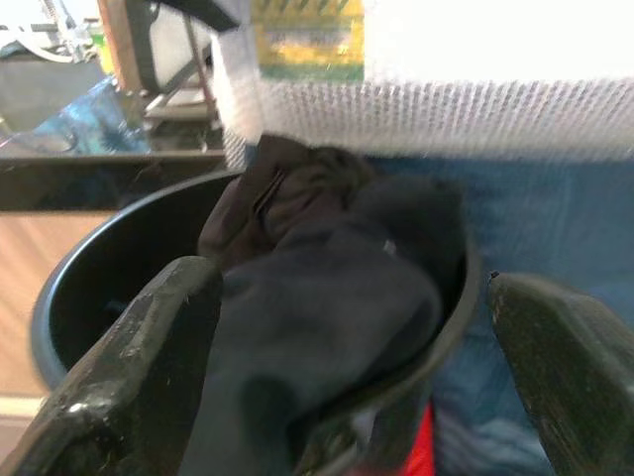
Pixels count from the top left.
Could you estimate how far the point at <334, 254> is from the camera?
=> 199 mm
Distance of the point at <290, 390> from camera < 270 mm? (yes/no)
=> yes
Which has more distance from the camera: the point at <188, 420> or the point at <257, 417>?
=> the point at <257, 417>
